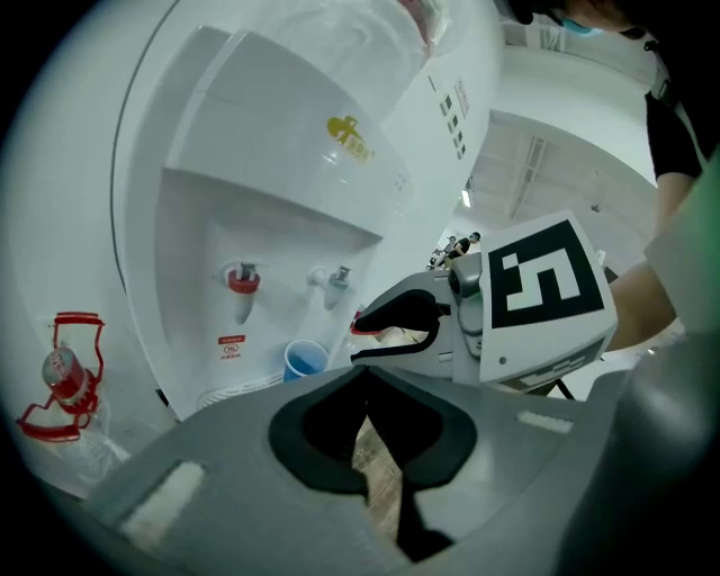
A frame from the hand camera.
Along the viewing direction, how far away is the surface at [261, 205]? Tell me briefly.
The depth of the surface at [261, 205] is 0.127 m.
Along the viewing direction, how far away is the cup at [304, 361]? Tell me briefly.
The depth of the cup at [304, 361] is 0.297 m.
Along the viewing direction, how far away is the surface at [450, 188]? Tell me briefly.
The depth of the surface at [450, 188] is 0.962 m.
Along the viewing direction, how far away is the surface at [235, 394]? Tell me briefly.
The depth of the surface at [235, 394] is 0.205 m.
Along the viewing direction, how far away is the surface at [307, 236]? Tell me briefly.
The depth of the surface at [307, 236] is 0.186 m.
Along the viewing direction, how far away is the surface at [296, 248]? Tell me briefly.
The depth of the surface at [296, 248] is 0.186 m.
I'd like to know the distance between the surface at [385, 218] and the cup at [304, 361]. Answer in a sentence.
The direct distance between the surface at [385, 218] and the cup at [304, 361] works out to 0.284 m.
